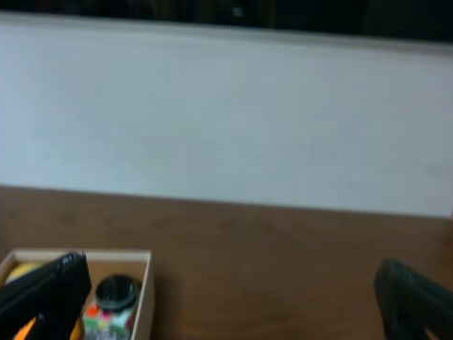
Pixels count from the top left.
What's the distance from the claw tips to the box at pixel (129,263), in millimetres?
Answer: 351
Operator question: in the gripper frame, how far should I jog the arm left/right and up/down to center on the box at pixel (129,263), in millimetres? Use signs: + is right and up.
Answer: (-134, -213)
